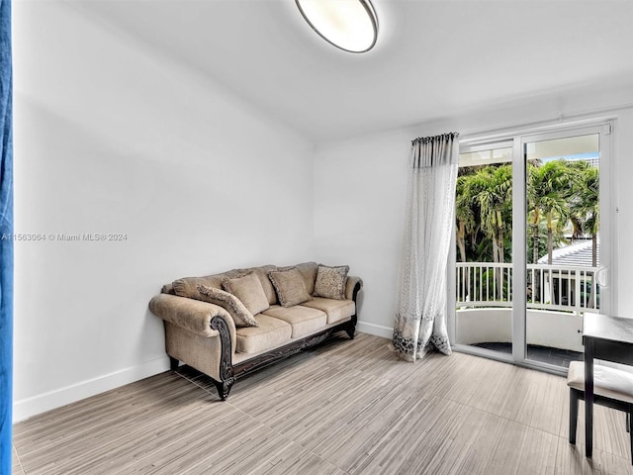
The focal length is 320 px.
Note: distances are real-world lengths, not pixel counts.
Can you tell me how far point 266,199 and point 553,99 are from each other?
10.1 feet

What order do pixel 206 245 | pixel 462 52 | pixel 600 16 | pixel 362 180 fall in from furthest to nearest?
pixel 362 180, pixel 206 245, pixel 462 52, pixel 600 16

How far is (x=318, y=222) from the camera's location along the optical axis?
4.69 m

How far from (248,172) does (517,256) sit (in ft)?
9.96

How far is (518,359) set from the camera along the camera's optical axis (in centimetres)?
315

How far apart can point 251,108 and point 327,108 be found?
0.90 metres

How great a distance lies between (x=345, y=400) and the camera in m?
2.53

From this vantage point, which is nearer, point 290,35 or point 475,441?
point 475,441

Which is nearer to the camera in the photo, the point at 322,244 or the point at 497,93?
the point at 497,93

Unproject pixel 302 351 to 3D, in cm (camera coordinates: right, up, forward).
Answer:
(-16, -126, 354)

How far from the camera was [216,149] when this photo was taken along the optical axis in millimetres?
3484

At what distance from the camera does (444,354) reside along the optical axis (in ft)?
11.3

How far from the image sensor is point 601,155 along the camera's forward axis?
273 centimetres

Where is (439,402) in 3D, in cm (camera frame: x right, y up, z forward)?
(96, -129, 250)

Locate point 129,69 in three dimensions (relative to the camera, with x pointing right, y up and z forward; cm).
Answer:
(-163, 146, 279)

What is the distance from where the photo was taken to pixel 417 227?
352 cm

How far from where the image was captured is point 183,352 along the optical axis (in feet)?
9.25

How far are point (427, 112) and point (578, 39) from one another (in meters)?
1.36

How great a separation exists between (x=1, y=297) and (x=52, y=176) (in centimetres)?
198

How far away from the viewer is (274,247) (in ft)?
13.7

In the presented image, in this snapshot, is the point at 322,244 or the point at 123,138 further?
the point at 322,244

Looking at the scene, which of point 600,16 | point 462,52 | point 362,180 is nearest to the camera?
point 600,16

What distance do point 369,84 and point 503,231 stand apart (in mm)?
2016
